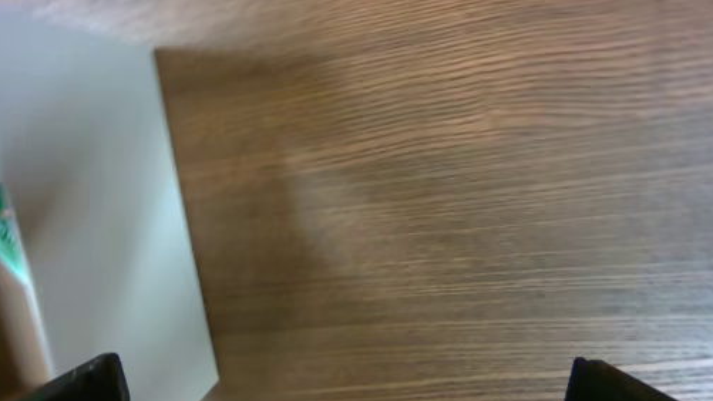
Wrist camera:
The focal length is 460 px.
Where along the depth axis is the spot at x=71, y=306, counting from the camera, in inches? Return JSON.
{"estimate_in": 6.5}
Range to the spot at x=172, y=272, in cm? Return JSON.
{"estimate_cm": 23.0}
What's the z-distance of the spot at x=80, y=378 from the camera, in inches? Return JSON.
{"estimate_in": 3.1}
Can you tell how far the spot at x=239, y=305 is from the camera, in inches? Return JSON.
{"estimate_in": 10.0}
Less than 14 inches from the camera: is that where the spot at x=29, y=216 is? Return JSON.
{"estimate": true}
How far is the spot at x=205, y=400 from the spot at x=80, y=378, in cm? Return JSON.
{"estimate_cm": 21.1}
